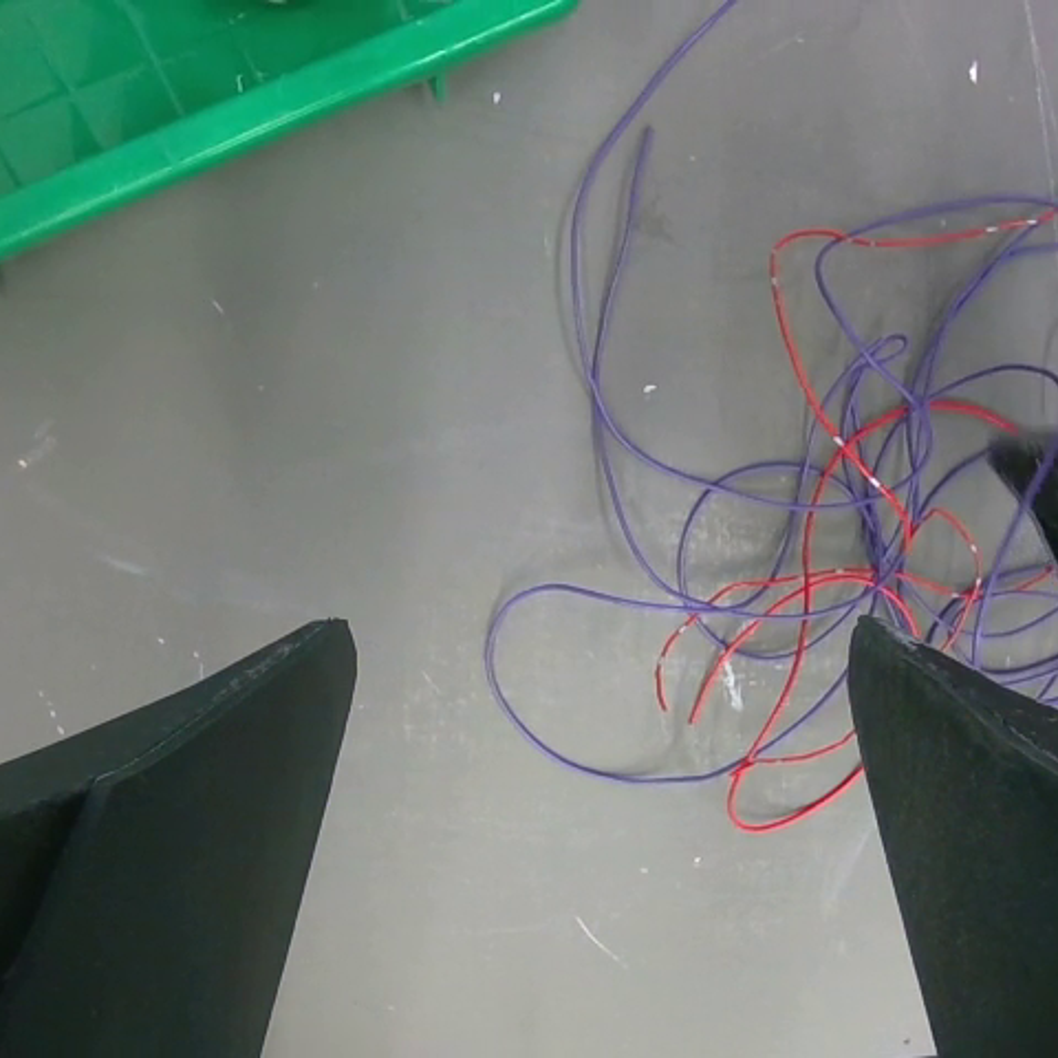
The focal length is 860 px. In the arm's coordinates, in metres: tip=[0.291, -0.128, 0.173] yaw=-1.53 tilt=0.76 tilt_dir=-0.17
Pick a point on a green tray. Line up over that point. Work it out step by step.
Green tray: pixel (27, 115)
Going straight down, the gripper lands at: (513, 526)
Error right in the image ≈ -0.144 m
Error up in the image ≈ 0.129 m
Image right, in the arm's axes = (cos(yaw), sin(yaw)) = (cos(-1.53), sin(-1.53)) = (0.041, -0.999)
Image up, in the arm's axes = (-sin(yaw), cos(yaw)) = (0.999, 0.041)
Move = error right × image right + error up × image up = -0.144 × (0.041, -0.999) + 0.129 × (0.999, 0.041) = (0.123, 0.149) m
Goal = tip + move = (0.291, -0.128) + (0.123, 0.149) = (0.414, 0.021) m
Length of the move = √(0.123² + 0.149²) = 0.193 m
Already lined up (within 0.02 m)? 0.193 ≥ 0.02, so no
